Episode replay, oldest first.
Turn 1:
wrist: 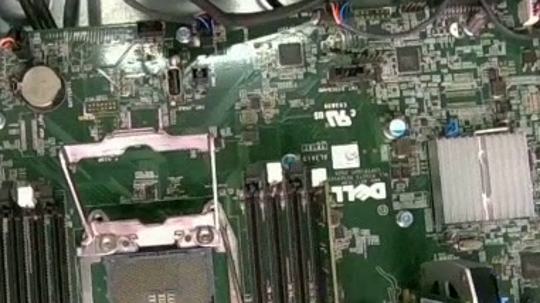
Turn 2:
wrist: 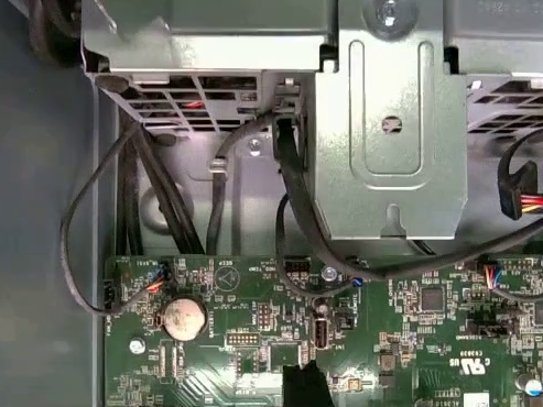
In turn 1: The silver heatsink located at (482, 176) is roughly 0.044 m across.
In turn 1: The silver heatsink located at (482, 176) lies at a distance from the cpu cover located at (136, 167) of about 0.165 m.
